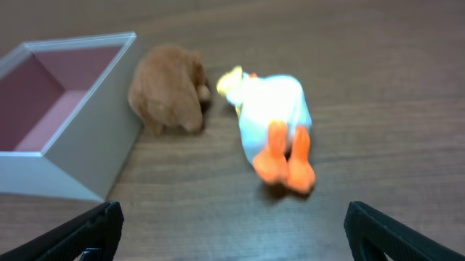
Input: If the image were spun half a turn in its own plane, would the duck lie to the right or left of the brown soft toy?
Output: left
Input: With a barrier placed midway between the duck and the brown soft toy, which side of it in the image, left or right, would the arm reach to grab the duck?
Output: right
